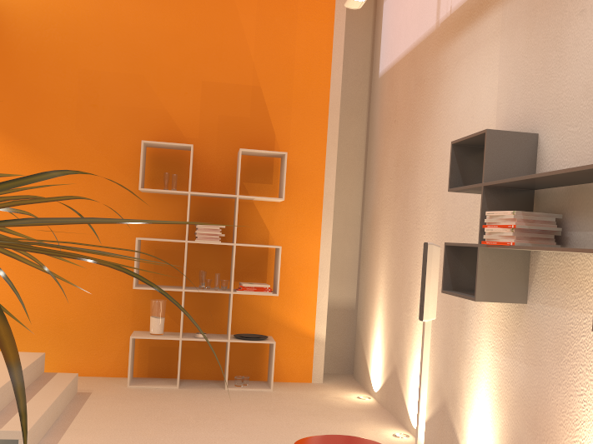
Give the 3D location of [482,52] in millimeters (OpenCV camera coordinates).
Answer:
(1050, -954, 4171)

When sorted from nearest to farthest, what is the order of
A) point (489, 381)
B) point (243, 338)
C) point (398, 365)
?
point (489, 381) < point (398, 365) < point (243, 338)

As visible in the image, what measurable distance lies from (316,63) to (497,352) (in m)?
3.71

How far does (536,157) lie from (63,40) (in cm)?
444

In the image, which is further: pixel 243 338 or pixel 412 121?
pixel 243 338

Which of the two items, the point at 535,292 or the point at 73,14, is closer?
the point at 535,292

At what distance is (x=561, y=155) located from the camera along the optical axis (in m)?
3.14

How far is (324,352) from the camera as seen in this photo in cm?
661

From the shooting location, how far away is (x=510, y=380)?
3486 millimetres

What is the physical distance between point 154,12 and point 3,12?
1.22m

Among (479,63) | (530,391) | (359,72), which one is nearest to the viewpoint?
(530,391)

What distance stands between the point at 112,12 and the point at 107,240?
1.94m

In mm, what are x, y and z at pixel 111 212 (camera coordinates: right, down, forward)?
(-1575, -82, 6390)

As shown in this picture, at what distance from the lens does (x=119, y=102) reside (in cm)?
641

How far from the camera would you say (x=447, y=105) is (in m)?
4.73

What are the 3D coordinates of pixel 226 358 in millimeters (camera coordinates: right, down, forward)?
(-590, 1155, 6230)

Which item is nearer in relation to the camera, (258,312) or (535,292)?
(535,292)

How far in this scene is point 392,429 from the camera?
5083 millimetres

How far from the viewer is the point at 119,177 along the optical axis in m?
6.40

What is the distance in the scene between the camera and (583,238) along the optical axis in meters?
2.90

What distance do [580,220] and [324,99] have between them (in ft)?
13.0

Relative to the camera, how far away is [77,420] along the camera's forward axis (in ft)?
16.1

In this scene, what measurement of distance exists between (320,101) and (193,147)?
127cm
